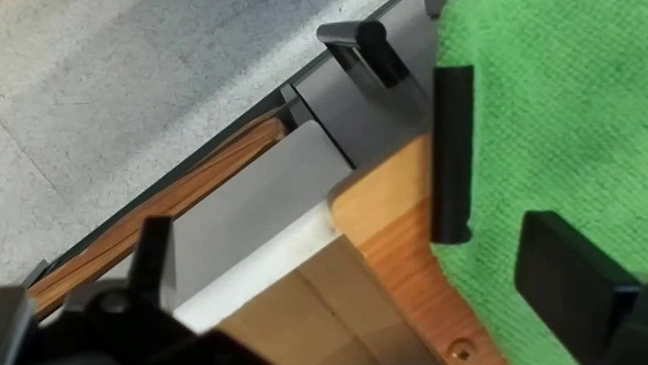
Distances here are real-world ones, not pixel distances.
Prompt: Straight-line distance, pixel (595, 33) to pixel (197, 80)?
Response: Roughly 0.60 meters.

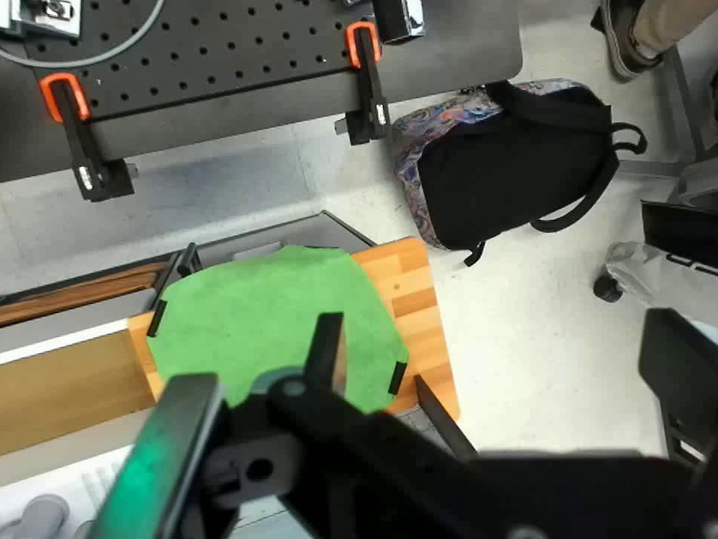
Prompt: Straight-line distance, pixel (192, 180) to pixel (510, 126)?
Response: Roughly 0.67 meters.

